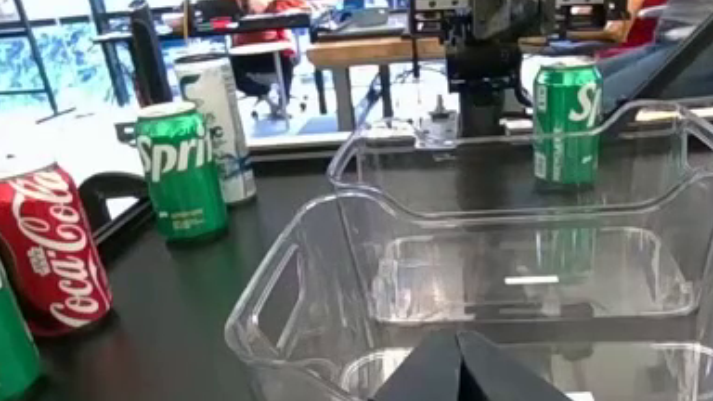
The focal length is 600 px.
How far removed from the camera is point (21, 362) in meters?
0.401

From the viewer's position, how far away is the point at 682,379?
32.8 centimetres

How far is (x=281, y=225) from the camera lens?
62.2cm

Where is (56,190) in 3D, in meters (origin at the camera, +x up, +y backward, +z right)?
(0.006, -0.451, -0.215)

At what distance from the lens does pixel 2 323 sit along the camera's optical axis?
38.8 centimetres

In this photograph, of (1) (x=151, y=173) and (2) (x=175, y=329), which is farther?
(1) (x=151, y=173)

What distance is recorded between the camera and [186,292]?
515 millimetres

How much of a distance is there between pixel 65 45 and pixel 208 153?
161.95 inches

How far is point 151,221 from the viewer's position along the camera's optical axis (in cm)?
68.4

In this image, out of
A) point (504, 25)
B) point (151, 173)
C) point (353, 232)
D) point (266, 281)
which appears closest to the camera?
point (266, 281)

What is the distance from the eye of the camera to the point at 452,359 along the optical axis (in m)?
0.087

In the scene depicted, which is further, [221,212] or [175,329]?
[221,212]

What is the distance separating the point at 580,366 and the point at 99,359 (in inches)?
13.12

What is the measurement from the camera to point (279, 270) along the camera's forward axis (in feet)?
1.036

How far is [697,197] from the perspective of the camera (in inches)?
13.71

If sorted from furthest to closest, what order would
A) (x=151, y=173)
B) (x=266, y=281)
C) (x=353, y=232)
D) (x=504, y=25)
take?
(x=151, y=173) > (x=504, y=25) > (x=353, y=232) > (x=266, y=281)

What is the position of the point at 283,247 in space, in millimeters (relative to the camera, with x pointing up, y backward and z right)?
(-26, -327, -39)

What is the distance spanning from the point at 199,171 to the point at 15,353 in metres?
0.262

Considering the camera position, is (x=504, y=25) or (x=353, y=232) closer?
(x=353, y=232)

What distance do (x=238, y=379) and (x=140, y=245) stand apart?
11.02 inches

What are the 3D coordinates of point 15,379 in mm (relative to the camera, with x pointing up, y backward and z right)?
(-117, -395, -220)

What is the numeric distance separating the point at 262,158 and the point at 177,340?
0.440 m

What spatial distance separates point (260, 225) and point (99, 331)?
20.1 centimetres
